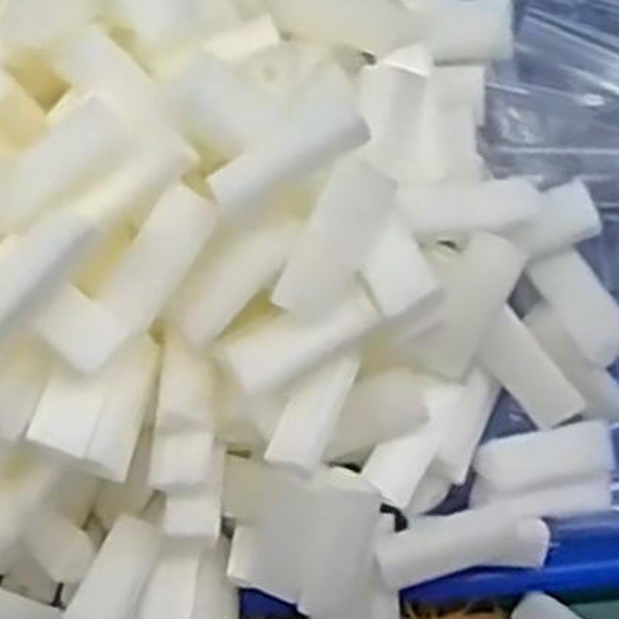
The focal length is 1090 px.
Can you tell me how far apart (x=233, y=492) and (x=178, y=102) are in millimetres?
131

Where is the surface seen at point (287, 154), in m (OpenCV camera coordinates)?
(-0.006, -0.042, 0.306)

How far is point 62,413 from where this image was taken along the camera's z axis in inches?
12.39

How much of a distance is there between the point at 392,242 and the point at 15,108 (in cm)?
12.2

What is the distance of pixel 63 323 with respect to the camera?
0.307 m

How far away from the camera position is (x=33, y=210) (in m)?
0.308

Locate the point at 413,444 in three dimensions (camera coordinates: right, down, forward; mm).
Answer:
(33, 44, 356)

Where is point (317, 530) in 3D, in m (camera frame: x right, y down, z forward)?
(0.002, 0.069, 0.338)

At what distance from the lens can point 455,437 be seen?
1.197 feet

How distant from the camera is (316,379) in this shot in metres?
0.332

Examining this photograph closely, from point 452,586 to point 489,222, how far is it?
0.133m

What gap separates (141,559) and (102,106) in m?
0.145

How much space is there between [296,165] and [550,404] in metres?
0.129

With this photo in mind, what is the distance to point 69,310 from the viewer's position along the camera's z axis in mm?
308

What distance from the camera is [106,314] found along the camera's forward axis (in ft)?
1.019

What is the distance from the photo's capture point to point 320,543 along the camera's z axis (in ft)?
1.116

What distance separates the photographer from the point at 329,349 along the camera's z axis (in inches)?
12.70

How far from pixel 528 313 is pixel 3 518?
0.625 feet
